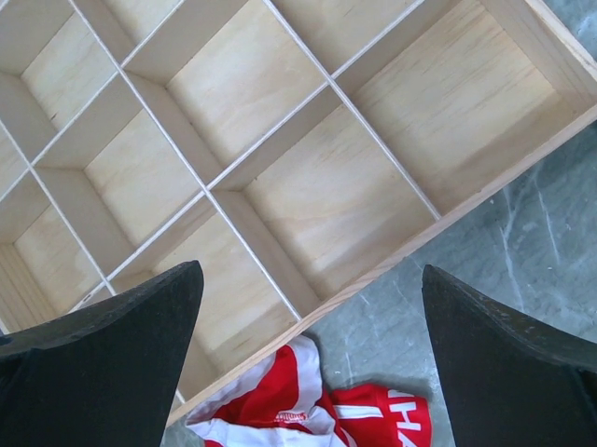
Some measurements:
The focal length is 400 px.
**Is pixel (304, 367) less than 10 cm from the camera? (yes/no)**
no

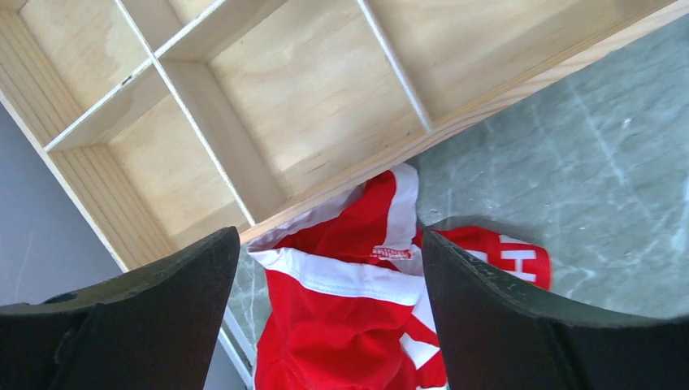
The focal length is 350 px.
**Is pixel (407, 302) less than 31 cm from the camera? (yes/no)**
yes

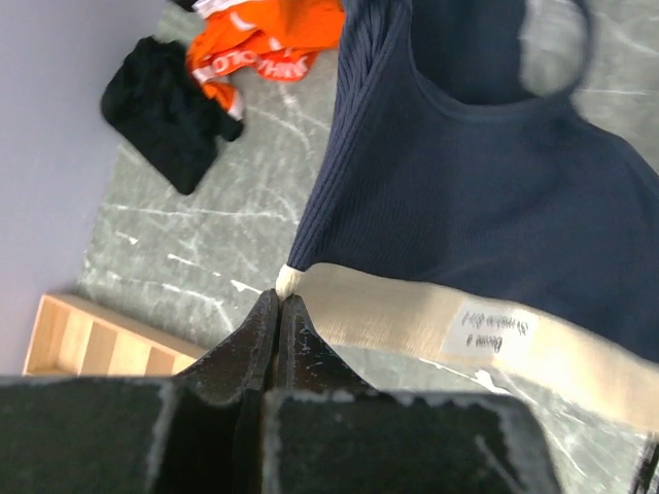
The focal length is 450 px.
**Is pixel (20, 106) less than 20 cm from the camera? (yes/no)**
no

